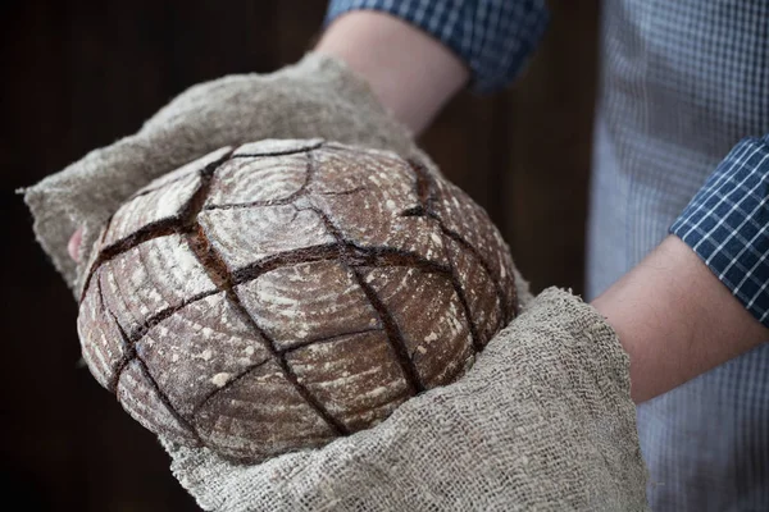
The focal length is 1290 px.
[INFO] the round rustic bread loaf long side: 24.0 cm.
